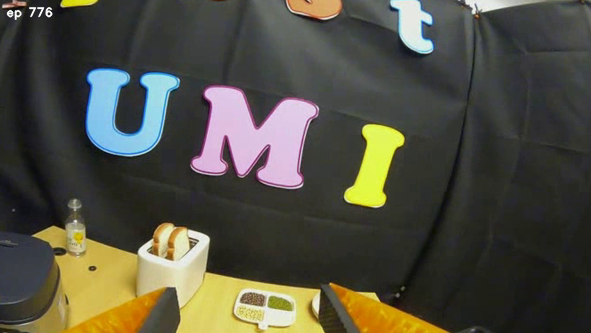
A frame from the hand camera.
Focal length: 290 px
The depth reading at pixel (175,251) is 57 cm.
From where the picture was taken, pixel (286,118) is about 88 cm away.
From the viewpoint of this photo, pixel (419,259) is 105 cm away.
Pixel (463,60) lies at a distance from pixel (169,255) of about 134 cm.
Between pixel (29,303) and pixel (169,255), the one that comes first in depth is pixel (29,303).
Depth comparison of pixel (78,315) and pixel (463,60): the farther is pixel (463,60).
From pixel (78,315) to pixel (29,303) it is 26 cm.
